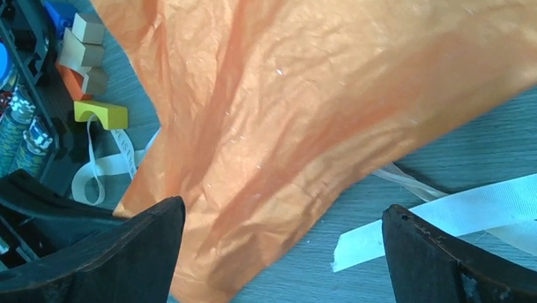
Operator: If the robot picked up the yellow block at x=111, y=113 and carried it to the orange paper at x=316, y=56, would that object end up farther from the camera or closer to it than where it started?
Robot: closer
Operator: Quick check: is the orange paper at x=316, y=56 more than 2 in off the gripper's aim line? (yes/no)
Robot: no
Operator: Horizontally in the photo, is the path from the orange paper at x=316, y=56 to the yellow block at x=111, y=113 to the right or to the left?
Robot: left
